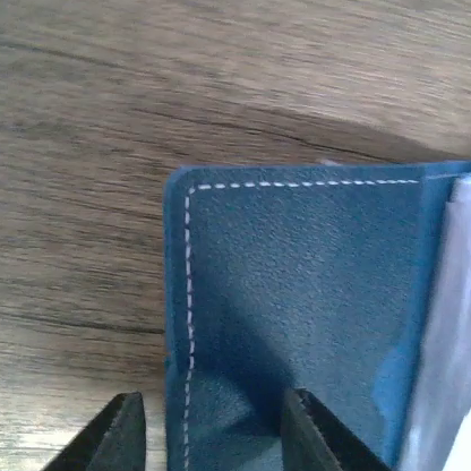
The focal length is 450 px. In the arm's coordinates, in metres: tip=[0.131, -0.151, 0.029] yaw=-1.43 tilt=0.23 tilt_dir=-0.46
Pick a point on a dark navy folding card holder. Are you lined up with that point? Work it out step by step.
Dark navy folding card holder: at (299, 268)
Where the gripper would land: (211, 405)
Gap right in the picture ≈ 0.019 m
Gap up in the picture ≈ 0.031 m
Picture right, in the arm's axes = (cos(yaw), sin(yaw)) = (cos(-1.43), sin(-1.43)) = (0.140, -0.990)
Picture up, in the arm's axes = (-sin(yaw), cos(yaw)) = (0.990, 0.140)
Move = gap right × picture right + gap up × picture up = 0.019 × (0.140, -0.990) + 0.031 × (0.990, 0.140) = (0.033, -0.014) m
New position = tip + move = (0.131, -0.151) + (0.033, -0.014) = (0.164, -0.165) m
Length of the move = √(0.033² + (-0.014)²) = 0.036 m
Lined up (within 0.02 m)? 0.036 ≥ 0.02, so no
